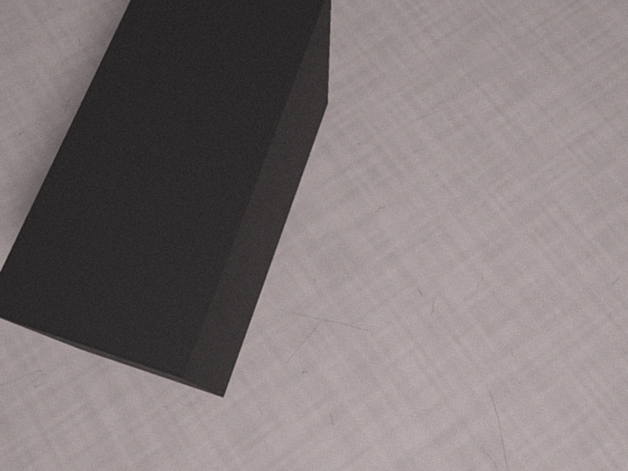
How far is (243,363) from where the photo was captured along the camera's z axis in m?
0.227

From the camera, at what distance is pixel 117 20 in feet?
0.879

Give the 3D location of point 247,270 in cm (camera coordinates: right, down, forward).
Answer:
(-2.0, 1.0, 19.5)

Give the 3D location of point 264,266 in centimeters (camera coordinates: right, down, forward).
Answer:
(-1.7, 1.0, 22.2)

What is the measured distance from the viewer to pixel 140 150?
171 millimetres

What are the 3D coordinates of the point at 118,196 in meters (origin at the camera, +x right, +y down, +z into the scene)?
(-0.050, -0.010, 0.167)

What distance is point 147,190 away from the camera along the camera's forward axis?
0.168 metres

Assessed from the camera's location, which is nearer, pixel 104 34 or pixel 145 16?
pixel 145 16

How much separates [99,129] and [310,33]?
6.3 centimetres

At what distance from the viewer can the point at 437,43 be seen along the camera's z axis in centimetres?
26.4

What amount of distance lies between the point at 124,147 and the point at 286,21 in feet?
0.185

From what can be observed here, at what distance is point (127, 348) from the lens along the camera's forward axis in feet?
0.511

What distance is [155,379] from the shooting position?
0.738 feet

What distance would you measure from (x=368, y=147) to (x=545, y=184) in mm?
67

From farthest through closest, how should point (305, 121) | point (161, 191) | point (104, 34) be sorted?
point (104, 34) > point (305, 121) > point (161, 191)

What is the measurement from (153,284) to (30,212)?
0.037m

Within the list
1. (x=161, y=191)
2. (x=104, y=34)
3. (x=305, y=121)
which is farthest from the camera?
(x=104, y=34)

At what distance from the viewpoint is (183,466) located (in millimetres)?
217

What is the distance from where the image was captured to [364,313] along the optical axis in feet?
0.759

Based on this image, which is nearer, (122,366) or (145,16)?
(145,16)

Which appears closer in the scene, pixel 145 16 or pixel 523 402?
pixel 145 16
